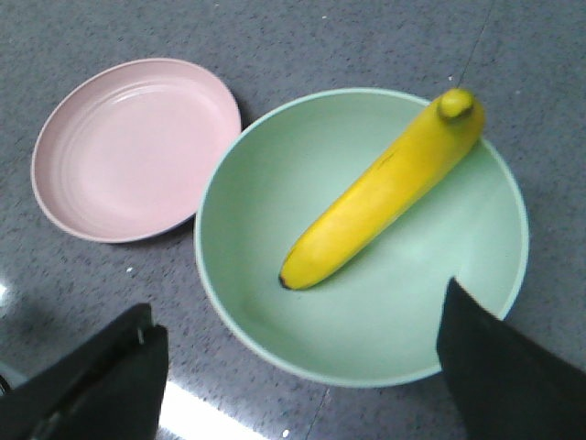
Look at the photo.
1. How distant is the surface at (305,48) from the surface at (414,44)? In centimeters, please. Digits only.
10.6
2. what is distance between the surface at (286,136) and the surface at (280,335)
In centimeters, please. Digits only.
14.0
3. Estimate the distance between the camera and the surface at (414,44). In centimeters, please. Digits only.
43.7
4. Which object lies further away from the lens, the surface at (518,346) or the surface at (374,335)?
surface at (374,335)
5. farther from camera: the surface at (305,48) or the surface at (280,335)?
surface at (305,48)
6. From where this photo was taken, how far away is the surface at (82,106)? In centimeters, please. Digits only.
44.5
